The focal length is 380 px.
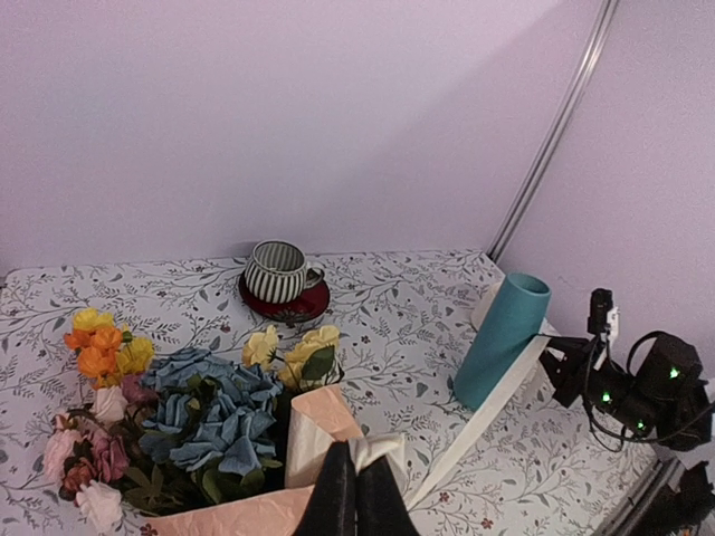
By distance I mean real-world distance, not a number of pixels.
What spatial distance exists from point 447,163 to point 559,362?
474 millimetres

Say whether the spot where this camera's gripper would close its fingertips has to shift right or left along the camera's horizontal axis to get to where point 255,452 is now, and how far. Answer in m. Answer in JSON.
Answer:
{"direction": "left", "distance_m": 0.084}

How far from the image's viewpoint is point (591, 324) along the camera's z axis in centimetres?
39.5

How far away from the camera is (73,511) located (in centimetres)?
27.2

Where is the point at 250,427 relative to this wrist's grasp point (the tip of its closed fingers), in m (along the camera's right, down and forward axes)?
(-0.097, 0.102, 0.232)

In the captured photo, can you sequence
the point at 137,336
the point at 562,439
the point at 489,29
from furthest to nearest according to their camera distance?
1. the point at 489,29
2. the point at 562,439
3. the point at 137,336

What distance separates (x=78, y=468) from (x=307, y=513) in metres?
0.360

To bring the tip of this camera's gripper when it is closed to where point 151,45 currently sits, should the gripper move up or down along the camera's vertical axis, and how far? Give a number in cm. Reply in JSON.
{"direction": "up", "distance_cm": 34.4}

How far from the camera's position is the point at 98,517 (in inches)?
8.80

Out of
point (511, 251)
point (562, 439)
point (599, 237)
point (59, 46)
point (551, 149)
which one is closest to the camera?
point (59, 46)

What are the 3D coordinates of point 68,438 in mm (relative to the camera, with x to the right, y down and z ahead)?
(-298, 183, 291)

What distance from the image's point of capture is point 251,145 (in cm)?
57.1

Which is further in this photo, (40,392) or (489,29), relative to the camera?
(489,29)

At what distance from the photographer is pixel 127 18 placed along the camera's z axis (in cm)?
36.5

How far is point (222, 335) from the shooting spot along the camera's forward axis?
54.5 cm

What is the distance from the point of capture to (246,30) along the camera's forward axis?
0.449m

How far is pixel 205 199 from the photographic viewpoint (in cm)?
59.5

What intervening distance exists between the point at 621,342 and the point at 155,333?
3.063 ft

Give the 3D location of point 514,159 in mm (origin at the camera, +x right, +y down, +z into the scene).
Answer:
(388, -251, 844)

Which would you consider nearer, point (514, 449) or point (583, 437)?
point (514, 449)

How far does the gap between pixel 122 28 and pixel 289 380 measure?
503mm

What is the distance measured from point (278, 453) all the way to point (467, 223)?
0.746m

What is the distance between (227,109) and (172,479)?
1.601 ft

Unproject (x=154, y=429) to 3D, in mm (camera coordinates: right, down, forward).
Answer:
(-178, 148, 286)

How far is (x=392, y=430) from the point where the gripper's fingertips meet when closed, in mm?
447

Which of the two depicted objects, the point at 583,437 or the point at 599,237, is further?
the point at 599,237

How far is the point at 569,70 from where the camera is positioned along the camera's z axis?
726 mm
